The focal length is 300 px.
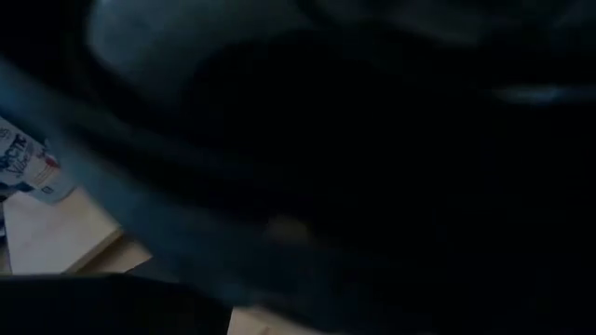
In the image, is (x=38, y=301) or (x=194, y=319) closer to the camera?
(x=38, y=301)

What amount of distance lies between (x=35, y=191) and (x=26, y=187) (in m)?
0.011

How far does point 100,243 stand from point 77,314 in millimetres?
362

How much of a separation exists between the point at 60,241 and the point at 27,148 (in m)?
0.113

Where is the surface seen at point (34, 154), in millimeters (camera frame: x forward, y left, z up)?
(346, 308, 19)

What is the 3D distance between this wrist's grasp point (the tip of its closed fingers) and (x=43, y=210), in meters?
0.441

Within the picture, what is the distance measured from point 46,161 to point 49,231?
0.085m

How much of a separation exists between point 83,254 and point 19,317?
0.366 meters

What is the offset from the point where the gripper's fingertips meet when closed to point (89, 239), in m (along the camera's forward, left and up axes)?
(0.229, 0.248, -0.059)

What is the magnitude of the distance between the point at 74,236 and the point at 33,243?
0.189 feet

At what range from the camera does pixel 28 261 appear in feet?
1.126

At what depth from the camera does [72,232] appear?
35.2 cm

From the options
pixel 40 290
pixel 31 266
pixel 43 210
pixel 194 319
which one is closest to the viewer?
pixel 40 290

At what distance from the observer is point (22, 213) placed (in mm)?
393

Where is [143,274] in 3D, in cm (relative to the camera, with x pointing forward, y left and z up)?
(6.0, 3.1, -2.1)

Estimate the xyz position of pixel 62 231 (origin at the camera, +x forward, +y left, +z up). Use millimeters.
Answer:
(357, 283, -73)

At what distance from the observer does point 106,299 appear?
35 millimetres

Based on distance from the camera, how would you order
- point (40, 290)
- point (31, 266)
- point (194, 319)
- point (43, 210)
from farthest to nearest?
1. point (43, 210)
2. point (31, 266)
3. point (194, 319)
4. point (40, 290)

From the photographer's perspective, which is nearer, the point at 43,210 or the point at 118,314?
the point at 118,314

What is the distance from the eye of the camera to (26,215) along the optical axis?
390mm

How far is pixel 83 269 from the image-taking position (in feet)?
1.155

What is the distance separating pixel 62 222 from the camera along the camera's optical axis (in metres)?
0.365

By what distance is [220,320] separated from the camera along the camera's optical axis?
2.90 inches

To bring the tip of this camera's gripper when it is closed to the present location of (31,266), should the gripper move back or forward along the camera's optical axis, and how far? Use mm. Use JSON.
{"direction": "forward", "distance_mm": 228}

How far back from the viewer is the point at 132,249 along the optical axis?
372 millimetres

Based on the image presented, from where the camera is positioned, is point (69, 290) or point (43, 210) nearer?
point (69, 290)
